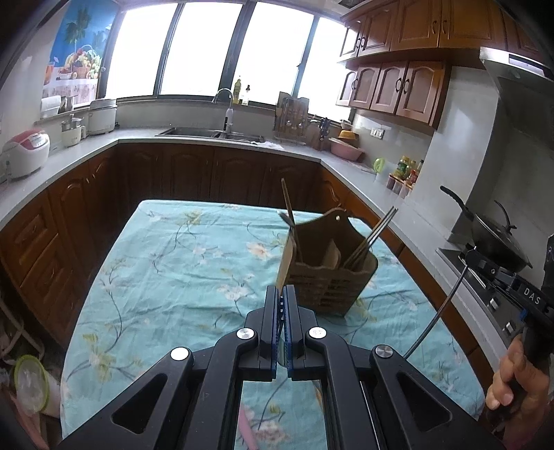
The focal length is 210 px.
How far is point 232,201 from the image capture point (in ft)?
4.83

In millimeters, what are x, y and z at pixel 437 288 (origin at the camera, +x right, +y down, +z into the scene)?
(481, 159, 507)

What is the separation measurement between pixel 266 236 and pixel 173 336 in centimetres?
34.4

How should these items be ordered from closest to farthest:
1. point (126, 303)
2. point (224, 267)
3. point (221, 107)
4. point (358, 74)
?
point (126, 303) < point (224, 267) < point (358, 74) < point (221, 107)

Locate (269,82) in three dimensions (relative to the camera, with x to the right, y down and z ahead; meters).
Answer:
(-0.102, -1.447, 1.622)

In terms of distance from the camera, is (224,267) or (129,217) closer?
(224,267)

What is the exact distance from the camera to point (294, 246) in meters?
0.30

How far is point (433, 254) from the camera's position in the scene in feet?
1.95

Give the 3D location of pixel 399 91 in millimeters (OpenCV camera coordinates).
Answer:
(724, -887, 923)

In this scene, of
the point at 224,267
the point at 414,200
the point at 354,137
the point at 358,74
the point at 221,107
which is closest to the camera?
the point at 224,267

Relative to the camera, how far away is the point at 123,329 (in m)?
0.24

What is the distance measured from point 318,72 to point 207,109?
3.711 ft

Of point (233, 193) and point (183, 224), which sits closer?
point (183, 224)

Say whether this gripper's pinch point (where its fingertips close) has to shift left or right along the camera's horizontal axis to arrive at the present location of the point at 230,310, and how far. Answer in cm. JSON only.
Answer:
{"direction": "left", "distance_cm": 8.5}

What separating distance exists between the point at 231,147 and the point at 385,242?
1.05 meters

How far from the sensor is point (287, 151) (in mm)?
1353

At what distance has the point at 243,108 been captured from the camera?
1590 mm

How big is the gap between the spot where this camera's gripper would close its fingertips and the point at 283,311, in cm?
2.4

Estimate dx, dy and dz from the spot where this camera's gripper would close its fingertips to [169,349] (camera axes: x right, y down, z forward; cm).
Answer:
(-16.3, 13.2, 12.2)

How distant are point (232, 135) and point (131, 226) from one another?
1314mm

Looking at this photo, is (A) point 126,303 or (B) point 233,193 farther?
(B) point 233,193

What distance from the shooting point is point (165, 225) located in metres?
0.48

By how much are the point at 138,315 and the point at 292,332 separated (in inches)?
12.62

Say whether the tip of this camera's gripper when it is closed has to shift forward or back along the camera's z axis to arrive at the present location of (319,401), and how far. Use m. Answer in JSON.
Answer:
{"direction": "forward", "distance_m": 0.107}

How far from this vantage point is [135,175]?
46.39 inches

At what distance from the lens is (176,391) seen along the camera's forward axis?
0.154 feet
